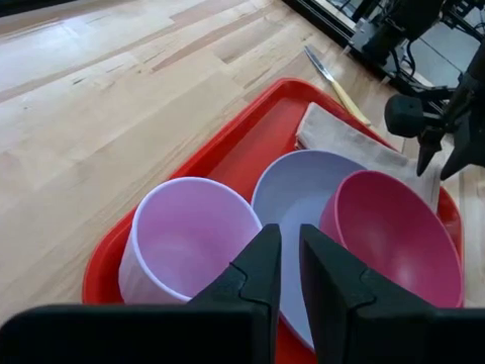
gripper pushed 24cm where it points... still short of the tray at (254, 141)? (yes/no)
yes
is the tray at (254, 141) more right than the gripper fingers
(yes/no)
no
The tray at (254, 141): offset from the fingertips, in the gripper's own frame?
2.3cm left / 3.5cm down / 31.4cm forward
